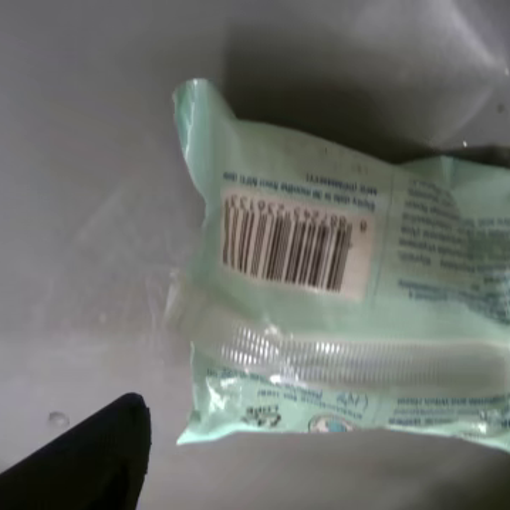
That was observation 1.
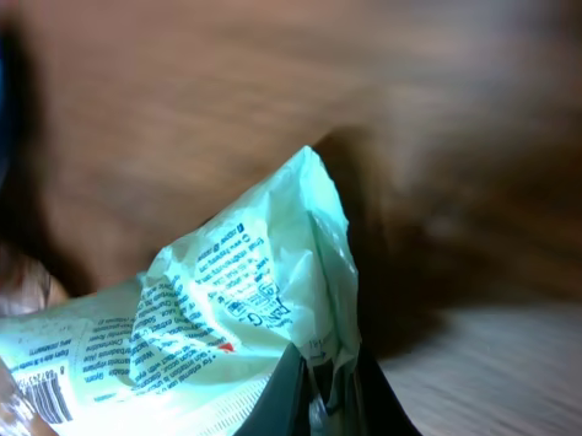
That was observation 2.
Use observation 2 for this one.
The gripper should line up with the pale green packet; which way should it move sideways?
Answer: left
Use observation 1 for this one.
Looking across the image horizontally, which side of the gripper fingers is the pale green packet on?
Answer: right
